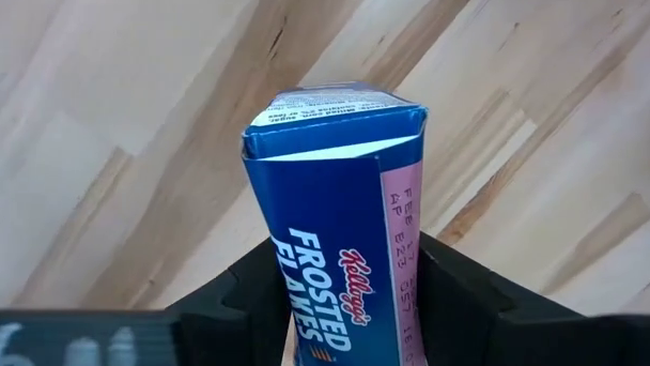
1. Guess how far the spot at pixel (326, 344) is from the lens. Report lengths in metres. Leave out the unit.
0.080
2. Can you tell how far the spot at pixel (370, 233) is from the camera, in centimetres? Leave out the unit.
6.9
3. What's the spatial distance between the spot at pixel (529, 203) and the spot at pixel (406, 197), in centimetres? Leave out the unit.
20.8
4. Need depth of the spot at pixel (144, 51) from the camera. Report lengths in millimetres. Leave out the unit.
172
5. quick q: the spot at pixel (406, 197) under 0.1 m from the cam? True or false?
True.
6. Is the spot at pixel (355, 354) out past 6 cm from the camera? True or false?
True.
